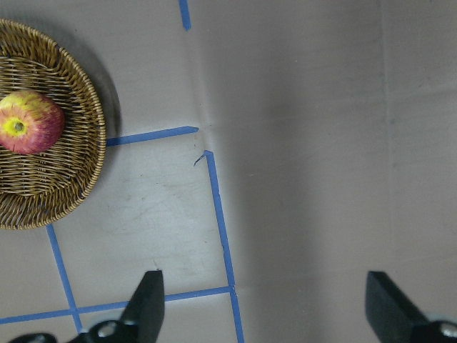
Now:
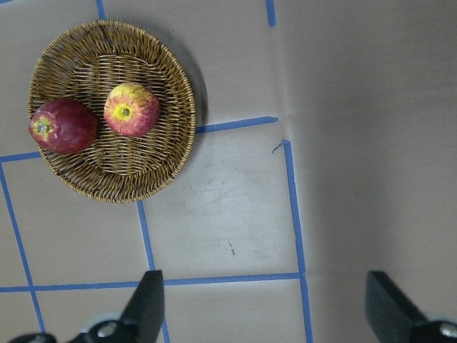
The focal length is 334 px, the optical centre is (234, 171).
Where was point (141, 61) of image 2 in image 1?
[38, 64]
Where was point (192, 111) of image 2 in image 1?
[100, 123]
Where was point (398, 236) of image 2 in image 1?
[324, 242]
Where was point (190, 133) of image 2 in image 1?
[100, 147]
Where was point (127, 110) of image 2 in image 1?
[20, 124]
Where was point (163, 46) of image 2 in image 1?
[62, 49]
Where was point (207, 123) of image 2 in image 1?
[121, 135]
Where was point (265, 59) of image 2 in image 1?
[181, 65]
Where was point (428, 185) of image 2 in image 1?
[349, 191]
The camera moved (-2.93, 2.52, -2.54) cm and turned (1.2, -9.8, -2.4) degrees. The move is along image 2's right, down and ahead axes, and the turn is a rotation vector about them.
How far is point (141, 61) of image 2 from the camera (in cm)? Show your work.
Match in image 1: (38, 64)
Lens distortion: small
With the camera's turn undone = (38, 64) rotated by (-1.2, 9.8, 2.4) degrees = (113, 73)
Disparity in x = 113 − 141 = -28 px
Pixels from centre = 113 − 234 = -121 px
Depth = (focal length × move right − pixels from centre × move ahead) / disparity = (334 × (-2.93) − (-121) × (-2.54)) / (-28) = (-978.62 − 307.34) / (-28) = -1285.96 / (-28) = 45.9 cm
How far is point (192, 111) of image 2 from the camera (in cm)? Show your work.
Match in image 1: (100, 123)
Lens distortion: small
With the camera's turn undone = (100, 123) rotated by (-1.2, 9.8, 2.4) degrees = (165, 128)
Disparity in x = 165 − 192 = -27 px
Pixels from centre = 165 − 234 = -69 px
Depth = (focal length × move right − pixels from centre × move ahead) / disparity = (334 × (-2.93) − (-69) × (-2.54)) / (-27) = (-978.62 − 175.26) / (-27) = -1153.88 / (-27) = 42.7 cm
